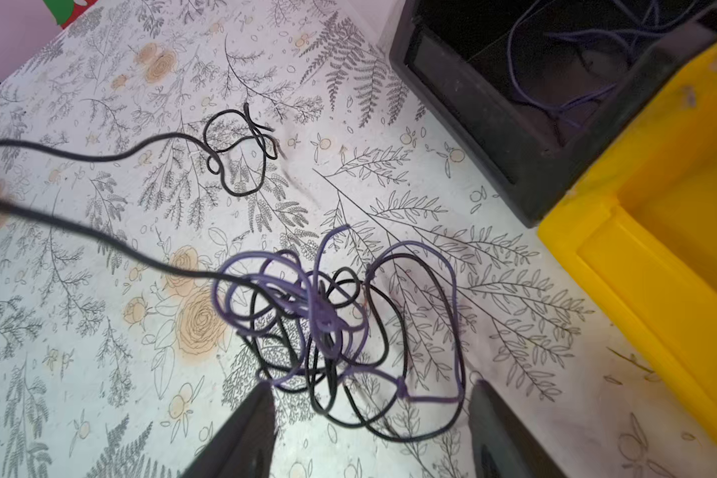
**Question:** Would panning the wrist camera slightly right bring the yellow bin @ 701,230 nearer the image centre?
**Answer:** yes

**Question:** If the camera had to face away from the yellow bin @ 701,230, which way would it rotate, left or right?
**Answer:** left

